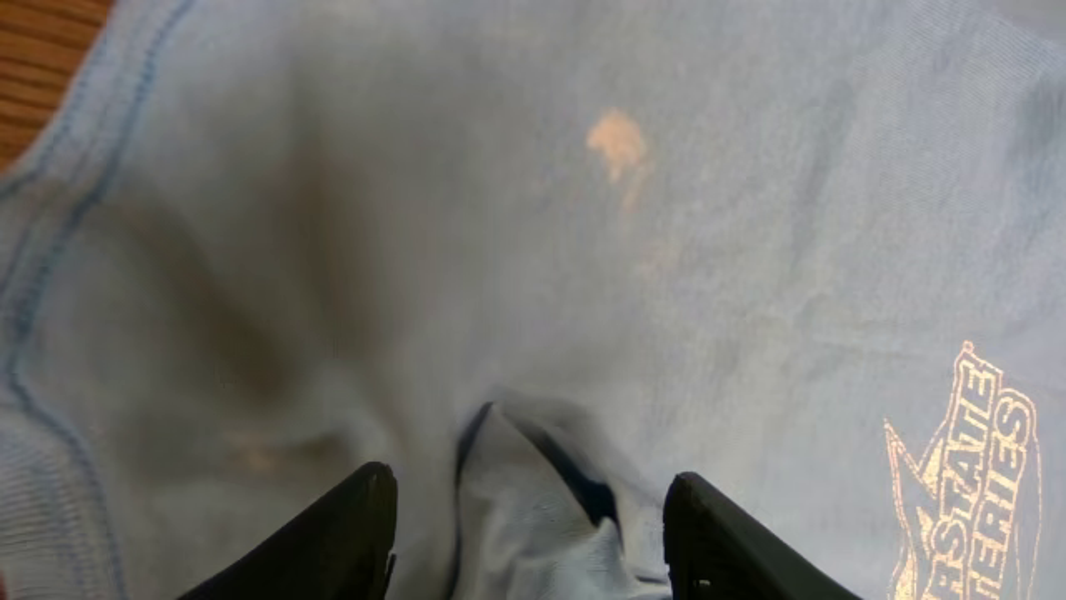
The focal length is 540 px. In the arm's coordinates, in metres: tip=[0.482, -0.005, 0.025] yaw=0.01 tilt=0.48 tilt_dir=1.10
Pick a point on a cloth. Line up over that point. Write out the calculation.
Cloth: at (678, 214)
Going straight down, the gripper lands at: (499, 441)
Error right in the image ≈ 0.045 m
Error up in the image ≈ 0.054 m
Image right, in the arm's axes = (cos(yaw), sin(yaw)) = (cos(0.01), sin(0.01)) = (1.000, 0.010)
Image up, in the arm's axes = (-sin(yaw), cos(yaw)) = (-0.010, 1.000)
Move = error right × image right + error up × image up = 0.045 × (1.000, 0.010) + 0.054 × (-0.010, 1.000) = (0.044, 0.054) m
Target = tip + move = (0.482, -0.005) + (0.044, 0.054) = (0.526, 0.049) m
Length of the move = √(0.044² + 0.054²) = 0.070 m
Already lined up (within 0.02 m)? 0.070 ≥ 0.02, so no
